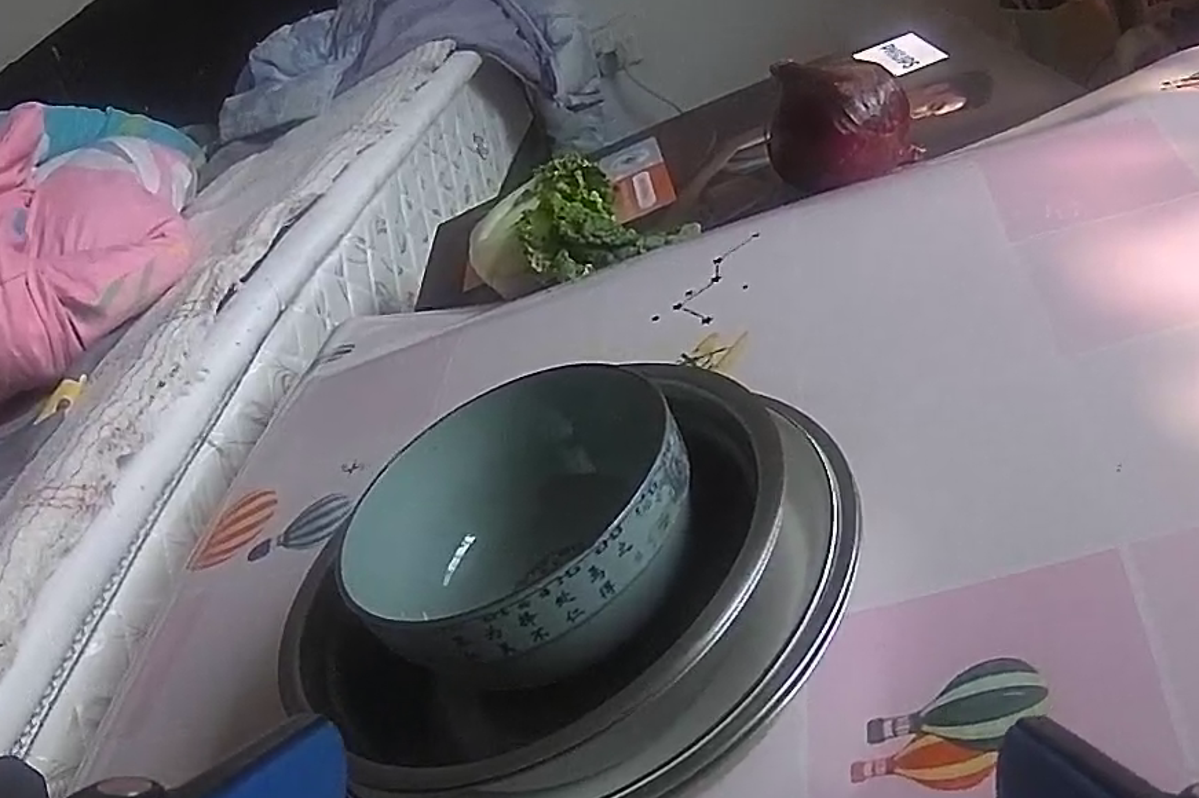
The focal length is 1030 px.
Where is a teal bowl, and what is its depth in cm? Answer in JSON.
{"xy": [523, 535], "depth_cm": 35.7}
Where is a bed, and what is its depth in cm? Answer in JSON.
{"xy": [131, 363], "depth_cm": 71.9}
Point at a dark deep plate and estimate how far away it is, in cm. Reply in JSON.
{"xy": [737, 597], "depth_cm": 25.4}
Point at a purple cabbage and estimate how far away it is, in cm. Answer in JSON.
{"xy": [843, 123], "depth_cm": 62.4}
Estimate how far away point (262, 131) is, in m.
1.379
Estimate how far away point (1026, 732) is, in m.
0.118
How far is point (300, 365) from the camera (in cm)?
89.6
